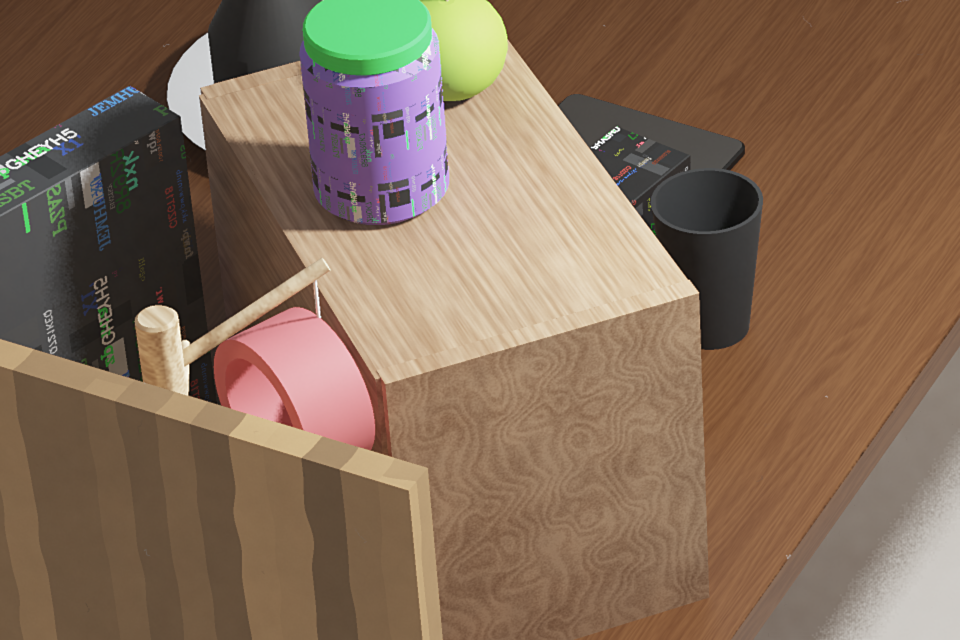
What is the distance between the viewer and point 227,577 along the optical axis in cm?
220.9

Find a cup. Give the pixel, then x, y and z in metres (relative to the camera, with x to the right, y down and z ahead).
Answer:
(713, 245), at (0.159, -0.051, 2.784)

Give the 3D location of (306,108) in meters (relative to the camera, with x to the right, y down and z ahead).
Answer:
(-0.108, -0.132, 2.548)

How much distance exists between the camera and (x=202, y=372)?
2745mm

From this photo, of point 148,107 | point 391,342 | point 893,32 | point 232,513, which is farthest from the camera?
point 893,32

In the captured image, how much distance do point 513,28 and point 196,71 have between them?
25.3 cm

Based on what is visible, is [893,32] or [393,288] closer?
[393,288]

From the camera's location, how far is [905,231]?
9.675 ft

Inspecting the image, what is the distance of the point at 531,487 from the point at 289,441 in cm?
42.2

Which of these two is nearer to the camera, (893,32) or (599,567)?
(599,567)

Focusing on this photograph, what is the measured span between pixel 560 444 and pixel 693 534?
13.6 centimetres

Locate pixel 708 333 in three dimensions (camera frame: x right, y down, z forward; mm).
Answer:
(159, 9, 2841)

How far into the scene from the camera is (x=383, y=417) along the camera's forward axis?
2466 millimetres

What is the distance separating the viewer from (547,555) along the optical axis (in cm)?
257.1

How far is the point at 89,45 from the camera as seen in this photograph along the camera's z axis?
10.524 feet

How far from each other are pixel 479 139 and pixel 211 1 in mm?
658

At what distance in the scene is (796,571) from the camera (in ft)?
8.840

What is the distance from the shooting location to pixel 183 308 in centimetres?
270.5
